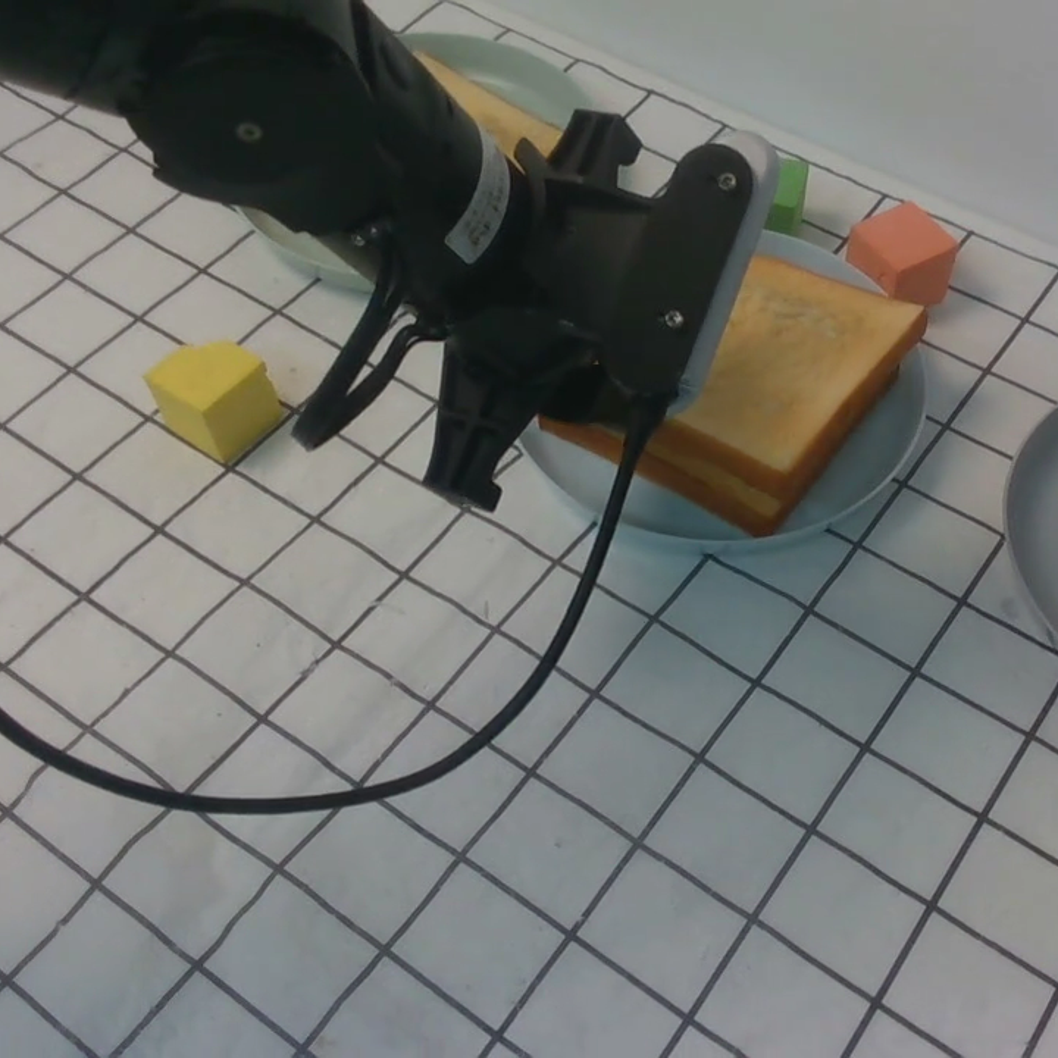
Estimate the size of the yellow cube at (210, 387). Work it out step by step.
Physical span ≈ 4.9 cm
Opposite edges: (181, 348), (253, 445)
Span in pixels = sqrt((253 - 181)^2 + (445 - 348)^2) = 121 px
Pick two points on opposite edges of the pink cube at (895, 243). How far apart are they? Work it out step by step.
Physical span ≈ 5.0 cm
Opposite edges: (865, 219), (948, 287)
Span in pixels = sqrt((948 - 865)^2 + (287 - 219)^2) = 107 px
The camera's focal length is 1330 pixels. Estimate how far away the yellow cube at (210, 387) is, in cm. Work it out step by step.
Distance = focal length * physical span / span in pixels = 1330 * 4.9 / 121 = 53.9 cm
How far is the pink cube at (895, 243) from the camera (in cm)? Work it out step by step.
Distance = focal length * physical span / span in pixels = 1330 * 5.0 / 107 = 62.1 cm
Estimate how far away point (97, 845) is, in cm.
47.6
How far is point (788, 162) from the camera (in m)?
0.652
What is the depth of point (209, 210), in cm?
67.6
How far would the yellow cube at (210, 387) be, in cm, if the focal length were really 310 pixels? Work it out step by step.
Distance = focal length * physical span / span in pixels = 310 * 4.9 / 121 = 12.6 cm
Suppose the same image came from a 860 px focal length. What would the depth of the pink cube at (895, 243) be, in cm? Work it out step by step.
Distance = focal length * physical span / span in pixels = 860 * 5.0 / 107 = 40.2 cm
